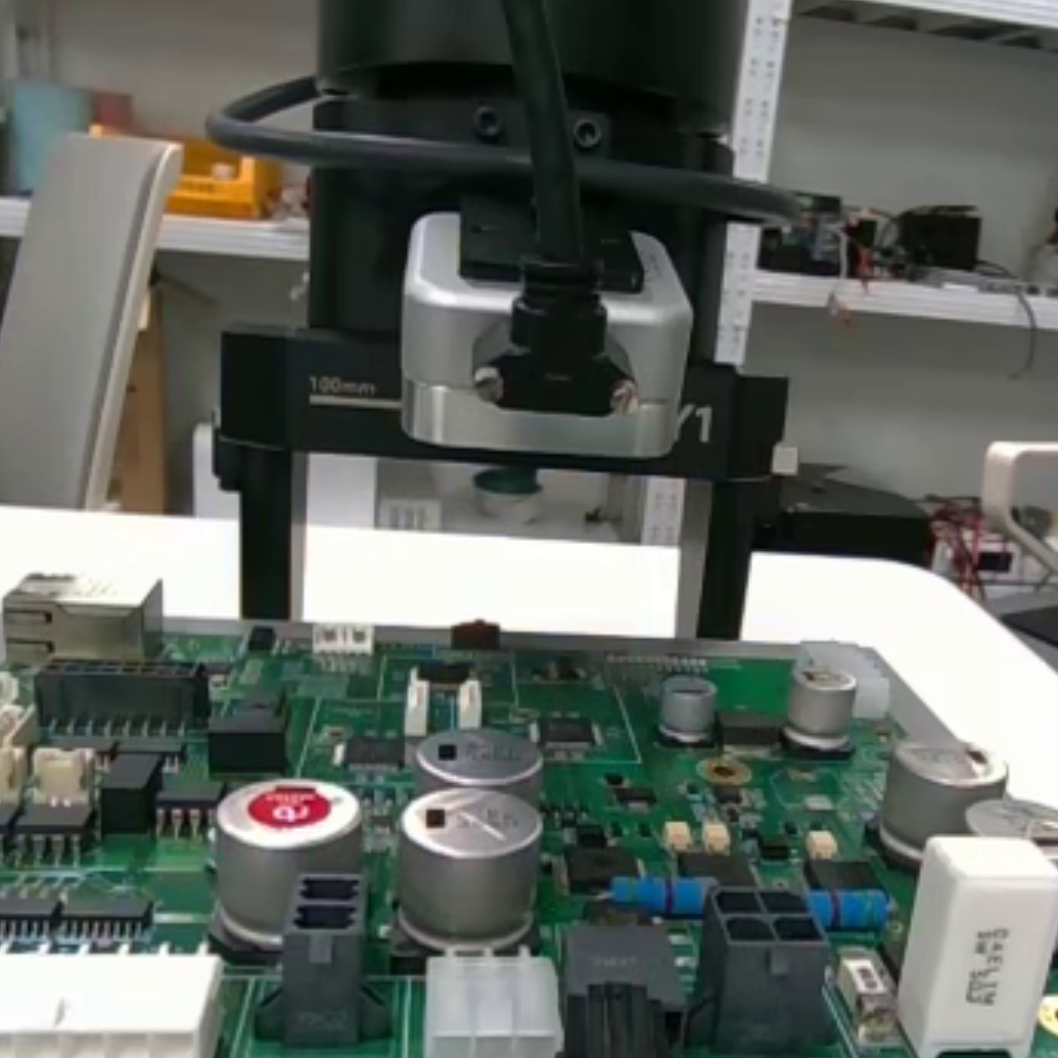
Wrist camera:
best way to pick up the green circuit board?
Hold it by its edges and keep off the components and pins.

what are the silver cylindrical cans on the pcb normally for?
storing charge and smoothing voltage

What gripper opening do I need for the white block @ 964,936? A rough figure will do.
17 mm

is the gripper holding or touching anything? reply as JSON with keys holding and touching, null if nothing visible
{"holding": null, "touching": null}

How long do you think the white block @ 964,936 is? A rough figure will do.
26 mm

